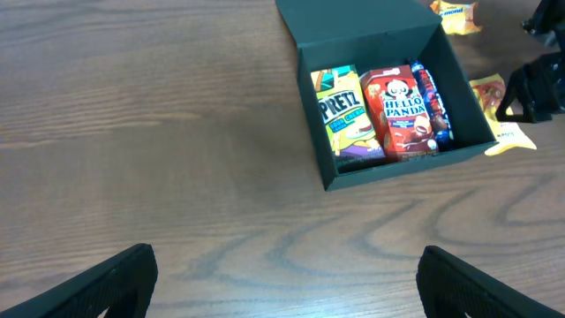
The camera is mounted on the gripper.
Given the gripper's current pointing direction, how far ahead of the fingertips is the lid @ (322, 20)? (Unit: m) A rough figure will do.
~0.38 meters.

Find the left/right offset of the lid @ (322, 20) relative to the tips of the gripper. (Unit: m) A rough figure will do.
Right 0.05 meters.

on the wrist cam picture how far up or down is the lid @ (322, 20) from where the fingers aim
(Unit: m) A rough figure will do.
Up 0.07 meters.

